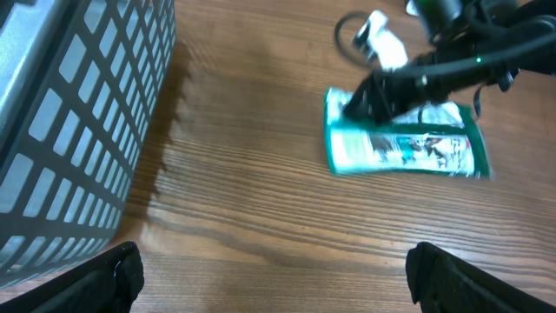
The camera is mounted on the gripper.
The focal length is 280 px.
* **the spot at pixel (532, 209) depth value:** 45.7 centimeters
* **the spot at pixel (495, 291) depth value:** 6.2 centimeters
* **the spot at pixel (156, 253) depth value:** 33.9 centimeters
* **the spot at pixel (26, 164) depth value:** 14.9 centimeters
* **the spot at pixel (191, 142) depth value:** 39.4 centimeters
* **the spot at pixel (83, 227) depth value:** 23.7 centimeters
